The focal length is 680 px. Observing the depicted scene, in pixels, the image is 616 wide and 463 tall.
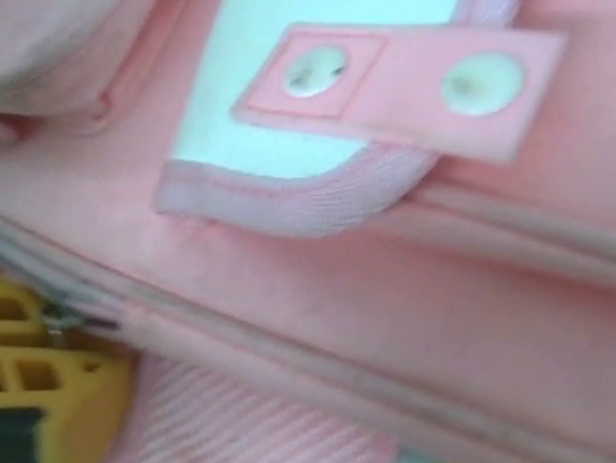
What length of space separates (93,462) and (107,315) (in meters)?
0.038

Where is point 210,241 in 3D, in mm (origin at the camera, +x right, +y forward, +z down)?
(-24, 168, 3)

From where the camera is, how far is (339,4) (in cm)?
15.4

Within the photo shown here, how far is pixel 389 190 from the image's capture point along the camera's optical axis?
0.128 meters

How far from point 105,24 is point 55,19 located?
1.5cm

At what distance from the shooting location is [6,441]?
12.6 centimetres

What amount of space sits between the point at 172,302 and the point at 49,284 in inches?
1.58

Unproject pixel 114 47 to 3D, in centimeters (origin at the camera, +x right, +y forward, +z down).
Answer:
(-5.2, 18.1, -5.0)

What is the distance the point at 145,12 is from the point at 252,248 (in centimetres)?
7.2

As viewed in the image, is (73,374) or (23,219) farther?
(23,219)

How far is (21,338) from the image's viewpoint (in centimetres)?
16.1

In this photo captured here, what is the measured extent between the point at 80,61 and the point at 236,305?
0.079 meters

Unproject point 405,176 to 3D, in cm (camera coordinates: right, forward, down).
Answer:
(1.8, 12.6, -1.0)

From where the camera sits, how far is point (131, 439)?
0.182 metres

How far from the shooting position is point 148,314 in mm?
167

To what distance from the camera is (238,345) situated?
155 millimetres

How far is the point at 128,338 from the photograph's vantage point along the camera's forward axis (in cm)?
17.1

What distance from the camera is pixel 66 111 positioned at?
0.619 ft

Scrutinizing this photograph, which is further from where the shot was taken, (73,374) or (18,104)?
(18,104)

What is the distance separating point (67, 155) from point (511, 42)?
0.131 metres
